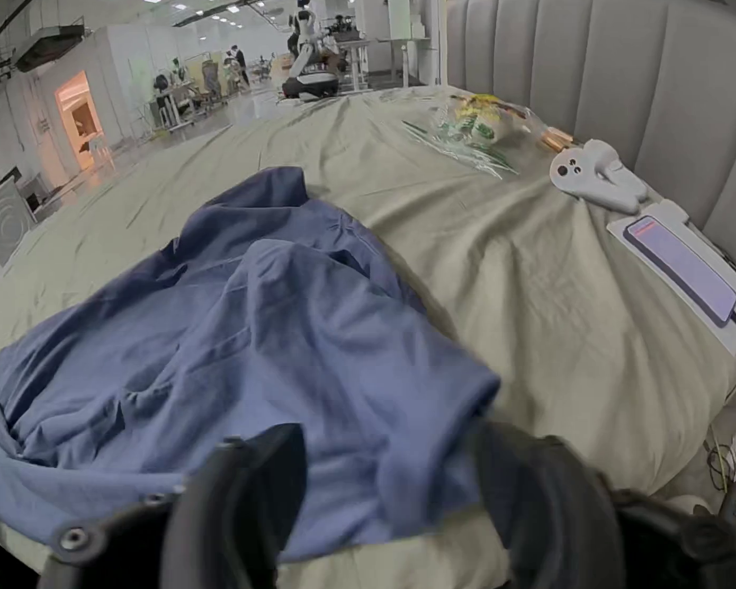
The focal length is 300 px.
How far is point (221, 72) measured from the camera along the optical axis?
15.496ft

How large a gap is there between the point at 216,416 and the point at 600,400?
258 millimetres

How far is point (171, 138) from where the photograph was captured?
3720 mm

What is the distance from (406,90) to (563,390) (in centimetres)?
104.4

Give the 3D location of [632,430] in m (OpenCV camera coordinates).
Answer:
(0.172, 0.090, 0.131)

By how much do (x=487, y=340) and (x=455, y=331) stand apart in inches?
0.96

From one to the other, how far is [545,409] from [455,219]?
0.697 ft

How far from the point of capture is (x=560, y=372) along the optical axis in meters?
0.173

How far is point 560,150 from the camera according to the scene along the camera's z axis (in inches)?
16.51

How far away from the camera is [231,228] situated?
308 mm

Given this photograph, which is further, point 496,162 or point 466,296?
point 496,162

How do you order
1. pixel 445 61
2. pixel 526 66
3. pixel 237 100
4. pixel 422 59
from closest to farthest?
pixel 526 66
pixel 445 61
pixel 422 59
pixel 237 100

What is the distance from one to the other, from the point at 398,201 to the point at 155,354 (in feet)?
0.977

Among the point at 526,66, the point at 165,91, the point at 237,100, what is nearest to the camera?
the point at 526,66

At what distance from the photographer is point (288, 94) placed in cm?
319.1

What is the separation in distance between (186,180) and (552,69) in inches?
31.10

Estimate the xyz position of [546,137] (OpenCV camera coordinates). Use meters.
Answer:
(0.332, -0.302, 0.452)

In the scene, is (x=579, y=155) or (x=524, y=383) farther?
(x=579, y=155)

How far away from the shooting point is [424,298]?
0.771 feet

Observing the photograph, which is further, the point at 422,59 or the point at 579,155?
the point at 422,59

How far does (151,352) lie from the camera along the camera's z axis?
0.219 metres

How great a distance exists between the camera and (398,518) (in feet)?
0.403

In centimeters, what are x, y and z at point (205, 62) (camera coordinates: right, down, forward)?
(-329.0, -450.5, 420.2)
